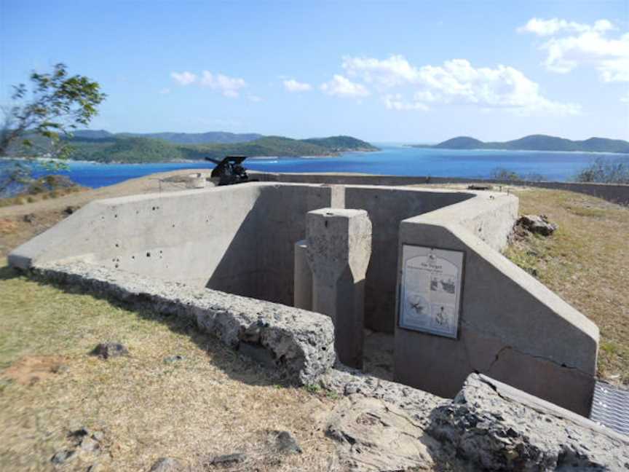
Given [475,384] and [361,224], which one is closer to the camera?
[475,384]

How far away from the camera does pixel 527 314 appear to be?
632 centimetres

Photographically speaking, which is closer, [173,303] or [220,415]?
[220,415]

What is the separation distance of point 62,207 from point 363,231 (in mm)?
12801

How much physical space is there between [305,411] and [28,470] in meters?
2.19

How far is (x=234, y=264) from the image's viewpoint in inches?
444

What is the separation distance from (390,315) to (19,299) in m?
7.33

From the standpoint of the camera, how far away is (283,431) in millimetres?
3941

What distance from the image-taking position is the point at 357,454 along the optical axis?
371cm

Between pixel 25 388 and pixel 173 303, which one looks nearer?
pixel 25 388

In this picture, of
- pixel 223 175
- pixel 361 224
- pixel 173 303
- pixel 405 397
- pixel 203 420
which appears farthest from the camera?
pixel 223 175

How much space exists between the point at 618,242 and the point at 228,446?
12.4m

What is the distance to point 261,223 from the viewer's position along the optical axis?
11781mm

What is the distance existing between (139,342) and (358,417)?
2.66m

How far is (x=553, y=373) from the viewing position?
20.5 ft

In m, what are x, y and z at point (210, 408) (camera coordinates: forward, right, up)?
(4.29, -0.94, -1.55)

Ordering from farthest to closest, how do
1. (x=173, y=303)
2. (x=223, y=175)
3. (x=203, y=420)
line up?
(x=223, y=175), (x=173, y=303), (x=203, y=420)

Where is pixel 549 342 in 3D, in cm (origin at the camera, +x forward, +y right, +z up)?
(622, 306, -139)

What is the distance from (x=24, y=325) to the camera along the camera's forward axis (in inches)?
224

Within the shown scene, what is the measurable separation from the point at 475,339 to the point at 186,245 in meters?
5.95

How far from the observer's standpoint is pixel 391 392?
493 cm

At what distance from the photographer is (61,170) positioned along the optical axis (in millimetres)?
4879

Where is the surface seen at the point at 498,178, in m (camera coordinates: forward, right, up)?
(25.83, 9.95, 3.09)
